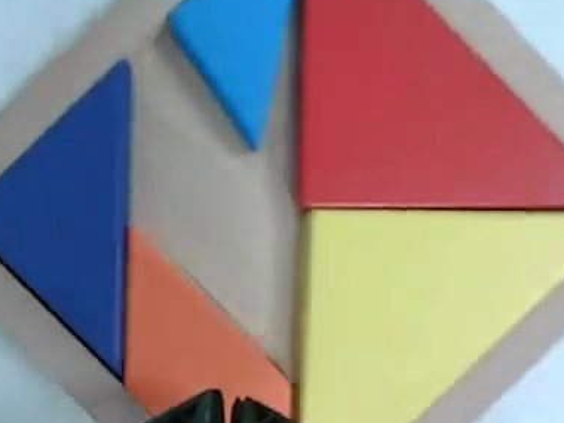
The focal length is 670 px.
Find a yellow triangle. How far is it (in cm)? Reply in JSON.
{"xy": [413, 293], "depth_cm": 14.6}
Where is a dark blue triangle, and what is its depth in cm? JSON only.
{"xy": [51, 218], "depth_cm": 14.5}
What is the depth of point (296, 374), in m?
0.148
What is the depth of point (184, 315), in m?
0.144
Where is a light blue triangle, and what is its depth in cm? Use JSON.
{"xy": [229, 25], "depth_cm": 14.3}
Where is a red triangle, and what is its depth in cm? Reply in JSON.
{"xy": [410, 125], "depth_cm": 14.5}
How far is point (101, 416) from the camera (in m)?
0.146
